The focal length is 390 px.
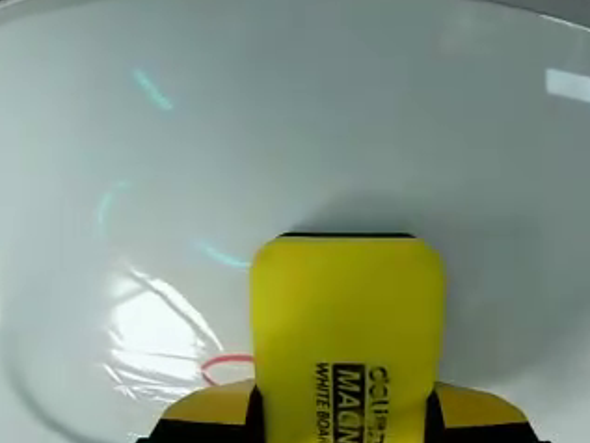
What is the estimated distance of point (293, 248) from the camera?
91 millimetres

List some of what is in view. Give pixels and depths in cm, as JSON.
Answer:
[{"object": "eraser", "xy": [348, 386], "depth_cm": 9.0}]

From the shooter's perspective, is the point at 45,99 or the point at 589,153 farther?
the point at 45,99

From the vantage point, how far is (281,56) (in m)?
0.124

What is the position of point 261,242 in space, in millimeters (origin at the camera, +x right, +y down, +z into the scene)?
(-11, 7, 126)

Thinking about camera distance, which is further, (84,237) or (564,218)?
(84,237)

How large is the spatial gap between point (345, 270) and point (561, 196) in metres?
0.085

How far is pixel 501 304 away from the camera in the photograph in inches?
4.56

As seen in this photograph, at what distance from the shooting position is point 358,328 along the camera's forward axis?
89mm

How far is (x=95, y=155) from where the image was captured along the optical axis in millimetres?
135

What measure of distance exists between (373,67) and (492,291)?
8.4 cm

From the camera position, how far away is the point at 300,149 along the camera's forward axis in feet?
0.406

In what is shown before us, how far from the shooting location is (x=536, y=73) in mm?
112

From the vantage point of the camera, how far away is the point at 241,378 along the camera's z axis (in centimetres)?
12.8

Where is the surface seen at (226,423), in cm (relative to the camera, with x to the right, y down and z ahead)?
(-1.7, 4.5, 7.9)

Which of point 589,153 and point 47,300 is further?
point 47,300

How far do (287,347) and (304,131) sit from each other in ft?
0.221

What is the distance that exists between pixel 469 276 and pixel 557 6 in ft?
0.360
